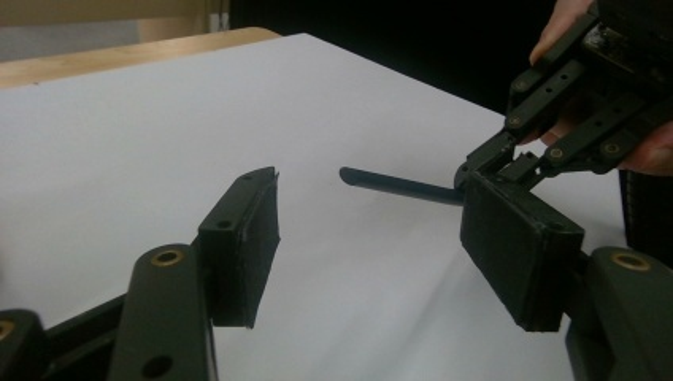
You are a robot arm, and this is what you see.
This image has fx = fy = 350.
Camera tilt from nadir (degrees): 52
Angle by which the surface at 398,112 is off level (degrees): 0
